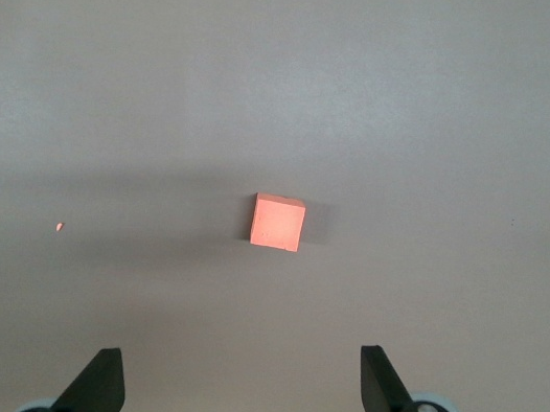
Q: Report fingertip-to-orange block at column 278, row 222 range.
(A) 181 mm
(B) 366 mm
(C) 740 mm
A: B
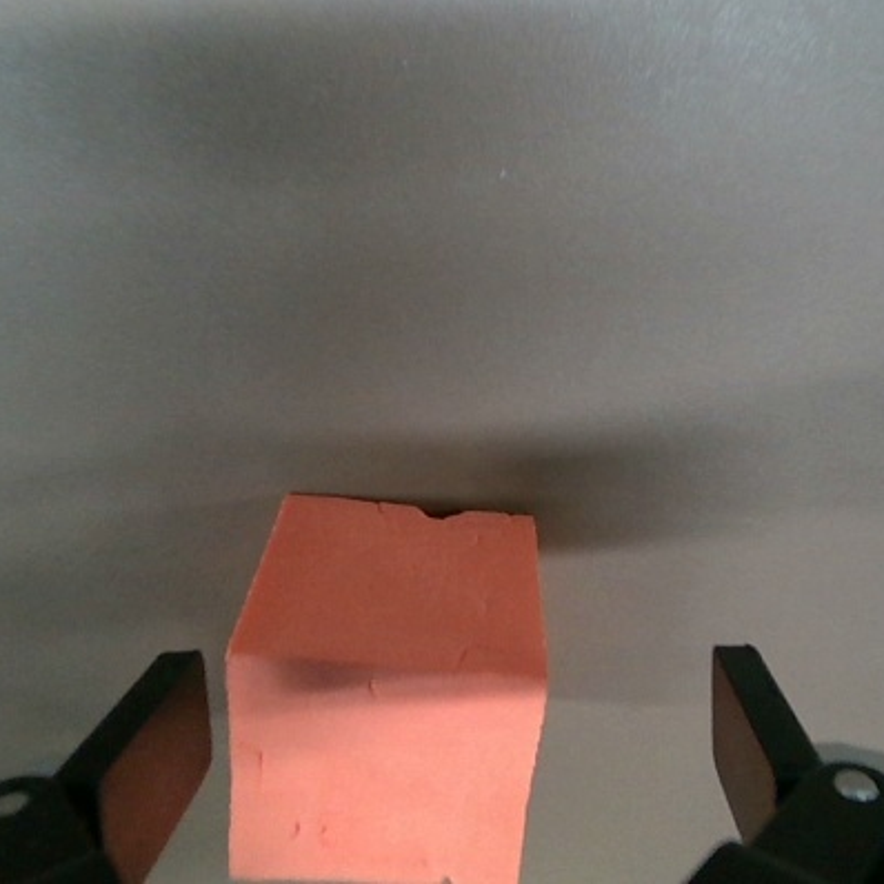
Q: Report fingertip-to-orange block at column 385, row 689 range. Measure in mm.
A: 15 mm
